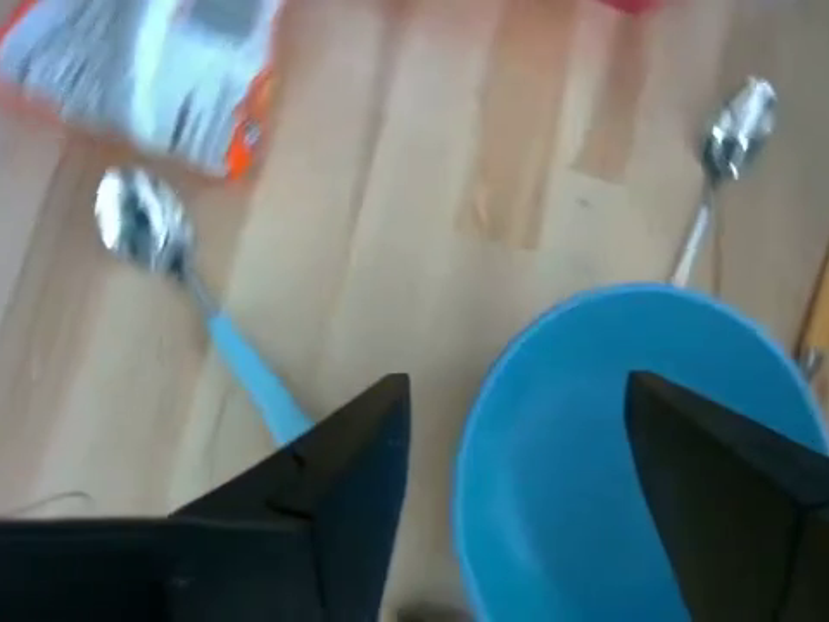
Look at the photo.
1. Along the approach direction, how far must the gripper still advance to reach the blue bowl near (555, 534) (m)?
About 0.098 m along the axis.
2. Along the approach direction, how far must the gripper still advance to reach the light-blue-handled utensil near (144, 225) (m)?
About 0.129 m along the axis.
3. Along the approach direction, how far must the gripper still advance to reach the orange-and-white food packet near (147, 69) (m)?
About 0.128 m along the axis.
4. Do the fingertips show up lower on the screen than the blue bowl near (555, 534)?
No.
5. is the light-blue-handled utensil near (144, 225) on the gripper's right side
No.
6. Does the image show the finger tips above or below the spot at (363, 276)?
The finger tips appear below the spot at (363, 276) in the image.
